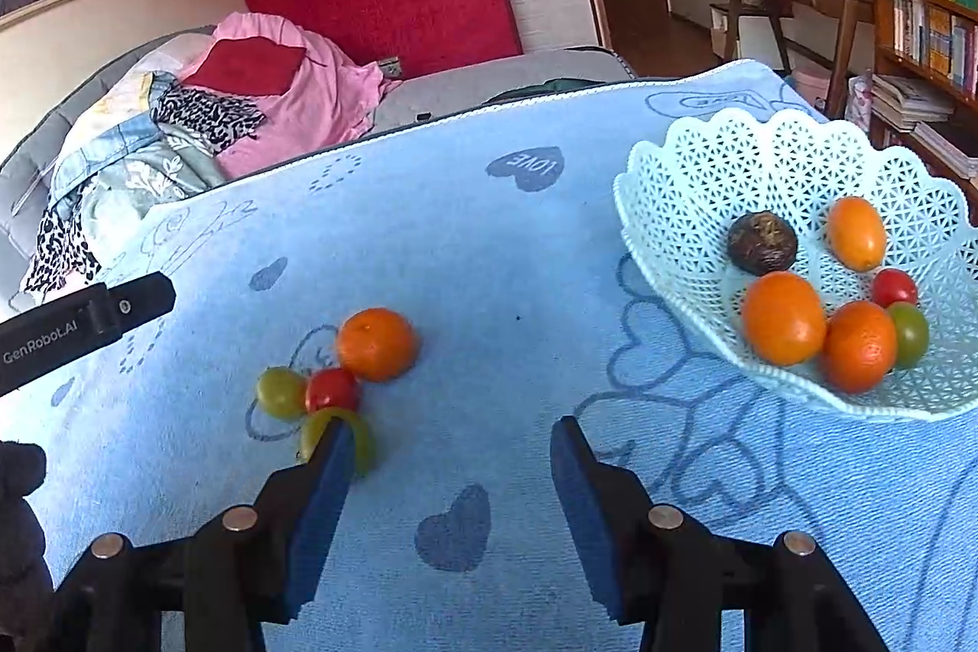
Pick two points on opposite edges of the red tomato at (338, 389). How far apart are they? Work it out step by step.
Real size ≈ 2.6 cm
Edge pixels: (305, 391), (359, 388)
Apparent size = sqrt((359 - 305)^2 + (391 - 388)^2) = 54 px
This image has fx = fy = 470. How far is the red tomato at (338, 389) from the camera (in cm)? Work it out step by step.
Distance = focal length * real size / apparent size = 470 * 2.6 / 54 = 22.6 cm
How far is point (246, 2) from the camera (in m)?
2.631
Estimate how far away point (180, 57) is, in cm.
163.3
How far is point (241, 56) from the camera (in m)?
1.569
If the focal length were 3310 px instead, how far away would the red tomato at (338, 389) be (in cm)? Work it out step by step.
Distance = focal length * real size / apparent size = 3310 * 2.6 / 54 = 159.4 cm
